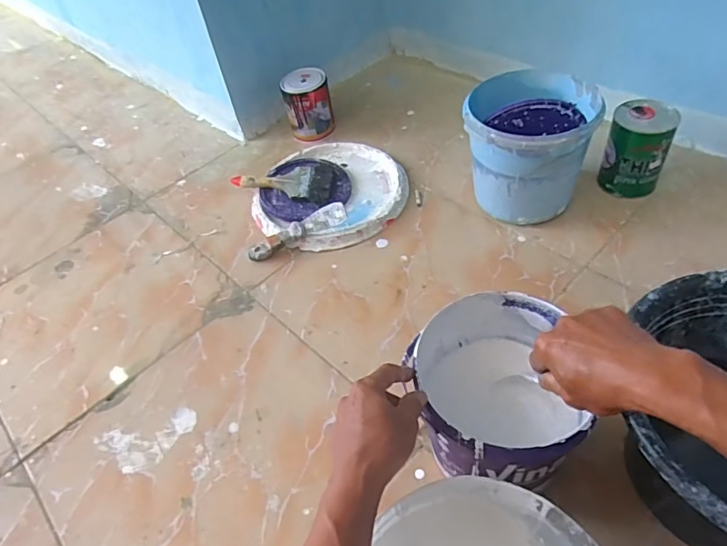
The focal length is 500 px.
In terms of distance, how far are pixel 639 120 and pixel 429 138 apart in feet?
1.35

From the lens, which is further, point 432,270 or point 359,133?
point 359,133

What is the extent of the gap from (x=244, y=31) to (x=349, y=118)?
0.31 metres

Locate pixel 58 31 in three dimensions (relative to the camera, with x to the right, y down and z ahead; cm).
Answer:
(-110.1, -87.1, 179.6)

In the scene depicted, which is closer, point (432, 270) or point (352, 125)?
point (432, 270)

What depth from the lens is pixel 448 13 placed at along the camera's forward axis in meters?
1.19

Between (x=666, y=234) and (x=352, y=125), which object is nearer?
(x=666, y=234)

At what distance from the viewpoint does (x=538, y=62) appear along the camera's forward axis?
3.596 ft

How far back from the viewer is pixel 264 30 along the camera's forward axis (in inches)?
43.55

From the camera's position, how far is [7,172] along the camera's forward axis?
122.2 cm

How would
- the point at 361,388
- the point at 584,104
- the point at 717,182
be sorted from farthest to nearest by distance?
the point at 717,182 → the point at 584,104 → the point at 361,388

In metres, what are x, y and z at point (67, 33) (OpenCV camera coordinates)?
(-1.033, -0.836, 1.739)

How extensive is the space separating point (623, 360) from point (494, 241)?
521 mm

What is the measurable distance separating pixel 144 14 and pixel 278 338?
0.91 meters

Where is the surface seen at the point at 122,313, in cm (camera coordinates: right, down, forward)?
(-42.2, 7.1, 87.3)

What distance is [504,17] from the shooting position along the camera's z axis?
3.581ft

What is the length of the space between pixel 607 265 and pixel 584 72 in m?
0.48

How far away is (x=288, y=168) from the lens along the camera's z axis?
103.8 cm

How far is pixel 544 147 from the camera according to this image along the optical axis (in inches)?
29.02

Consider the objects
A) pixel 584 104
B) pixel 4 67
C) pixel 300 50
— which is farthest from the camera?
pixel 4 67

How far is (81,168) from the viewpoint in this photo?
47.14 inches

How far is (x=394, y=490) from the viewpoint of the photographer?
0.61 m

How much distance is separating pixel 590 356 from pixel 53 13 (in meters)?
2.04
